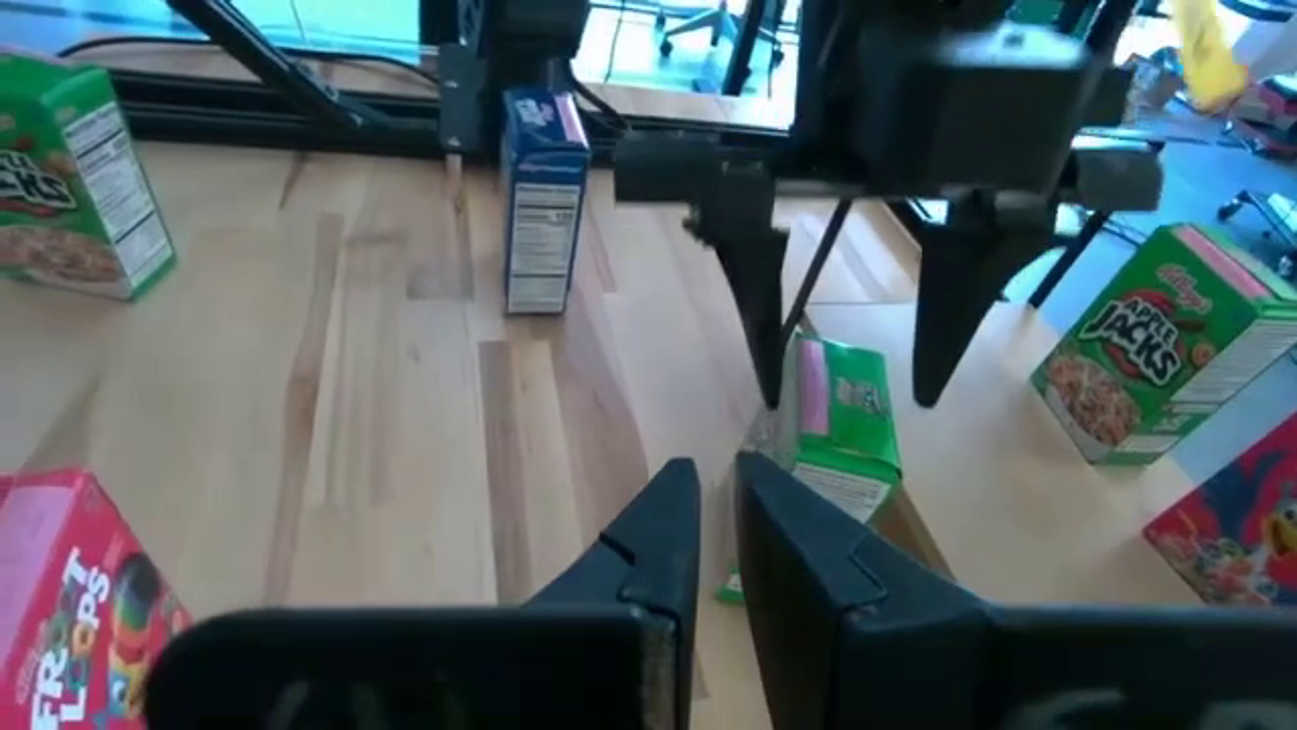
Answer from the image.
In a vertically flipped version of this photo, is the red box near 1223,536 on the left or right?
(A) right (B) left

(A)

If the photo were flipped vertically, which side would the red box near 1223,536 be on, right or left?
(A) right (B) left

(A)

